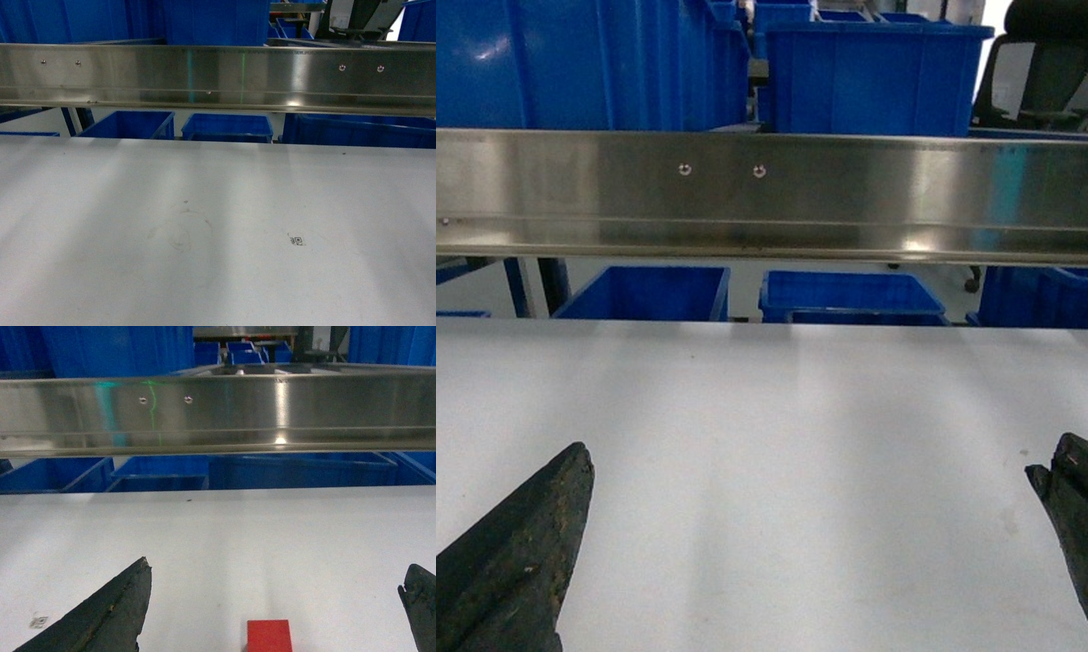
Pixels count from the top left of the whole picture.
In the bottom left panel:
Camera distance of the red block located at (270, 648)?
[a] 23.2cm
[b] 5.6cm
[c] 11.4cm
Answer: [a] 23.2cm
State the up/down offset of the red block located at (270, 648) from the gripper's pointing line in the gripper frame.
[a] 14.3cm down
[b] 14.3cm up
Answer: [a] 14.3cm down
